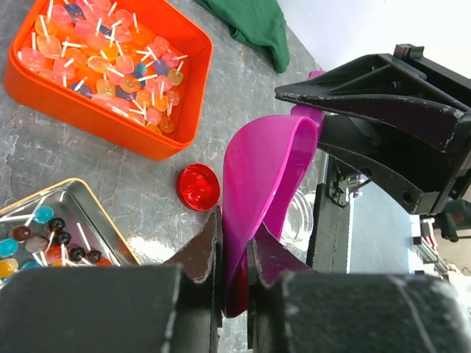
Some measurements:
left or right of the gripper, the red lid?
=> left
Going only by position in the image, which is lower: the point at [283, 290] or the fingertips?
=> the point at [283, 290]
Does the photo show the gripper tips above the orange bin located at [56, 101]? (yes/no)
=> no
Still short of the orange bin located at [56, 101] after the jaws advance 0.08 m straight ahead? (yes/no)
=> yes
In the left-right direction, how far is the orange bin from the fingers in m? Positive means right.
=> -0.169
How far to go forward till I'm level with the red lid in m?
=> 0.159
